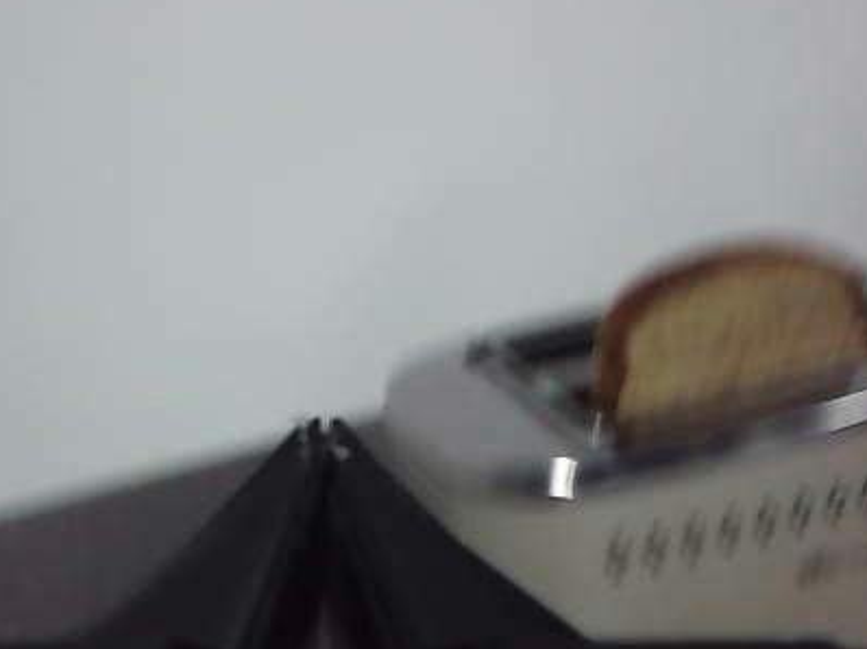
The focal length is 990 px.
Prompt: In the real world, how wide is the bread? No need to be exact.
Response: 5 cm

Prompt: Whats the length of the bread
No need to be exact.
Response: 10 cm

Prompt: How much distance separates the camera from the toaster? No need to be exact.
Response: 34 cm

